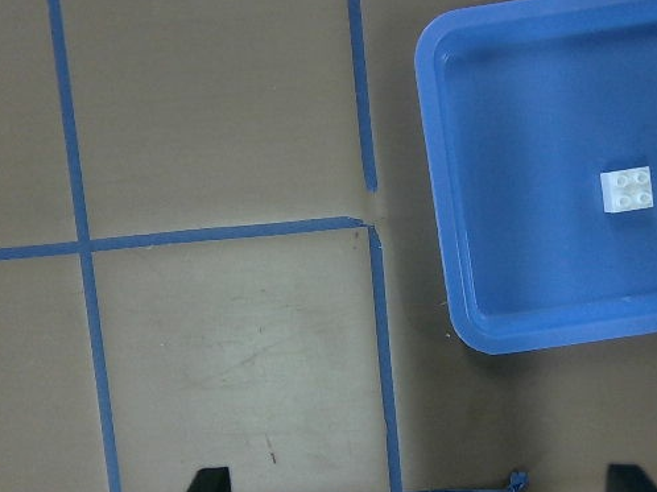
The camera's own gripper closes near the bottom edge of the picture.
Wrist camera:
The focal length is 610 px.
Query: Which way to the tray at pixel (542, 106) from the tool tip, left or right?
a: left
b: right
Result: b
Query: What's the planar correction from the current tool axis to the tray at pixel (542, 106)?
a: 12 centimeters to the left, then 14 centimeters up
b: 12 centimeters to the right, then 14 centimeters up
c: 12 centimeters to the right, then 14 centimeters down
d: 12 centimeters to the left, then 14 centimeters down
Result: b
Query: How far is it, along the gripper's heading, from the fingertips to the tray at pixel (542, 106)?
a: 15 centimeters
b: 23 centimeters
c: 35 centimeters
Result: c
